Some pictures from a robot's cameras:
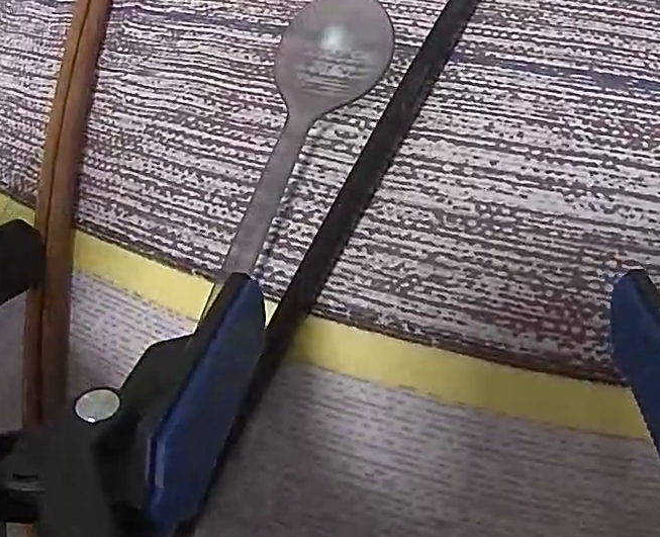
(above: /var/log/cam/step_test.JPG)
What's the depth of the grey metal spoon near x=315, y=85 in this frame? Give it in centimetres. About 17.5 centimeters.
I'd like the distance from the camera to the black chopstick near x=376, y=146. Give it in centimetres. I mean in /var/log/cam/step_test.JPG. About 16.0 centimeters.
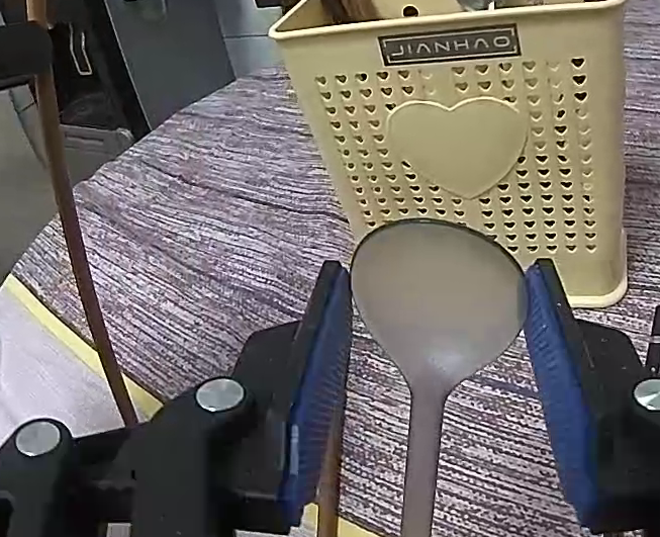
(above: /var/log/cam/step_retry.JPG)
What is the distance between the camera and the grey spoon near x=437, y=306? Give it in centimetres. About 13.2 centimeters.
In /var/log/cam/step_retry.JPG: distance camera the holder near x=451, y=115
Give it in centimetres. About 23.2 centimeters.
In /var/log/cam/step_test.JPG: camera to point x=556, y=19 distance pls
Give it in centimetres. About 16.8 centimeters.
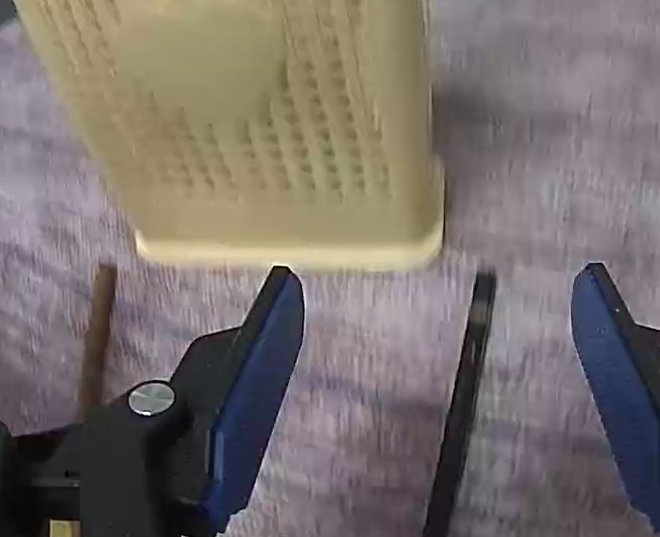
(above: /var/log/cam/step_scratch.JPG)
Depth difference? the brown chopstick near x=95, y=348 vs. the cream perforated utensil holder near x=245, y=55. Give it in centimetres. About 6.2 centimeters.
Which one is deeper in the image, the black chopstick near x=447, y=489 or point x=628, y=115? Point x=628, y=115.
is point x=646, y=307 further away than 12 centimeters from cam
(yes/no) Yes.
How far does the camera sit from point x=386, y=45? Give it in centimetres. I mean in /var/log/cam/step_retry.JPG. About 22.0 centimeters.
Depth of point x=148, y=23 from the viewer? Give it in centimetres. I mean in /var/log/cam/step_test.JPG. About 21.0 centimeters.
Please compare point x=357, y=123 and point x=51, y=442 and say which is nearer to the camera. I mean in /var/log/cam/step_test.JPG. Point x=51, y=442.
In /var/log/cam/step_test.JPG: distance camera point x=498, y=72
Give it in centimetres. About 16.4 centimeters.
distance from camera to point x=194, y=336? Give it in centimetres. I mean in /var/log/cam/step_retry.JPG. About 34.7 centimeters.
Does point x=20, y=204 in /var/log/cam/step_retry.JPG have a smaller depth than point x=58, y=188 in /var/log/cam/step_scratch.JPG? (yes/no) No.
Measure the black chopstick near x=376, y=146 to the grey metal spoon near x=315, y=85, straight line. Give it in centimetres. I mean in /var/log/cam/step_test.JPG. About 3.1 centimeters.
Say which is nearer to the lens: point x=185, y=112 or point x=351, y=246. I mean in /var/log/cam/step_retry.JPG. Point x=351, y=246.
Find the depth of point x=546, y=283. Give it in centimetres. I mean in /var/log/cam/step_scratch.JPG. About 22.2 centimeters.
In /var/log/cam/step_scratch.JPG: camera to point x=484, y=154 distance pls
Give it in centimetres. About 27.3 centimeters.
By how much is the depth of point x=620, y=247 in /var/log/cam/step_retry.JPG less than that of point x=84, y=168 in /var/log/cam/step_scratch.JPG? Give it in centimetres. 5.7 centimeters.
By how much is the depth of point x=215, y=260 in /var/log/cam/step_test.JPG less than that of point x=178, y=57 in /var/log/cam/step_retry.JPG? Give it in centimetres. 89.7 centimeters.
